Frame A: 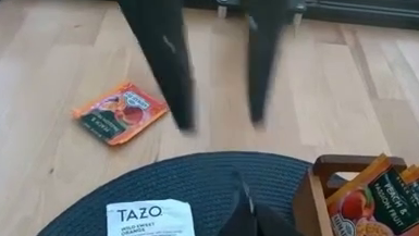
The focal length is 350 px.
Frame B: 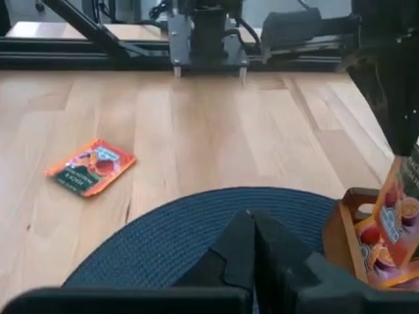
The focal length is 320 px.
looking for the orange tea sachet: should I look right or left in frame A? Left
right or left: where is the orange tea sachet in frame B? Left
